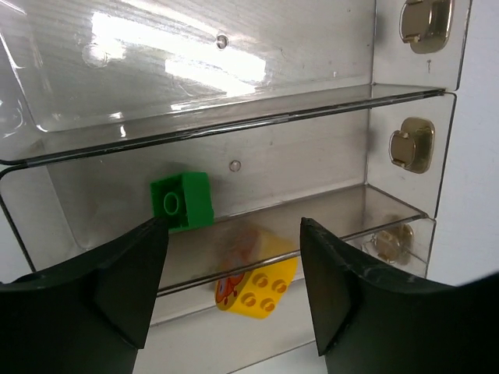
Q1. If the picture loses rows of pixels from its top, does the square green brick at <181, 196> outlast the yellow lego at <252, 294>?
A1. no

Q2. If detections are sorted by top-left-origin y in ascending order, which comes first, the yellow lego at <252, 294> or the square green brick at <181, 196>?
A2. the square green brick

